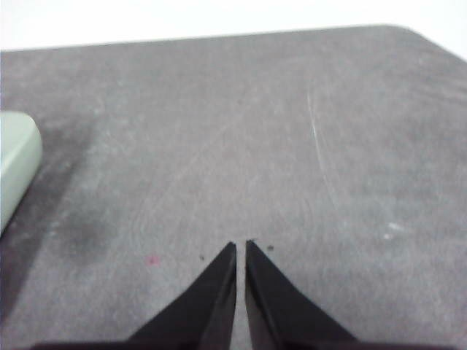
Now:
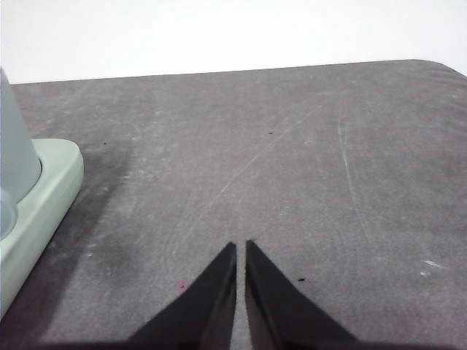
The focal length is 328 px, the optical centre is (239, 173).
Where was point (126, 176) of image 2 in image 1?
[89, 150]
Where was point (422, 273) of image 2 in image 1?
[385, 236]
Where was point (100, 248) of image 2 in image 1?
[64, 226]
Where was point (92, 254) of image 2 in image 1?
[56, 232]
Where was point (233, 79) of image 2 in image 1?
[201, 45]
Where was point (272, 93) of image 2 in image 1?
[241, 60]
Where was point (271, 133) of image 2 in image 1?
[240, 103]
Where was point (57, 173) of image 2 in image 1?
[11, 150]
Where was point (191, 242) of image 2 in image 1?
[160, 216]
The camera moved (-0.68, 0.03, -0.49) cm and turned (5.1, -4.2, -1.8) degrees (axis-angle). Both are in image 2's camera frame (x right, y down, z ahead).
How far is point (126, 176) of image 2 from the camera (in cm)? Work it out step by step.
Match in image 1: (89, 150)
Lens distortion: small
Corrected for the turn = (89, 150) rotated by (-5.1, 4.2, 1.8) degrees = (118, 175)
Disparity in x = 118 − 126 = -8 px, too small to triangulate
Depth by eye ≈ 37.5 cm
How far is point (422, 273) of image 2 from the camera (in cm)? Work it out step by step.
Match in image 1: (385, 236)
Lens distortion: small
Corrected for the turn = (385, 236) rotated by (-5.1, 4.2, 1.8) degrees = (416, 275)
Disparity in x = 416 − 422 = -6 px, too small to triangulate
Depth by eye ≈ 24.9 cm
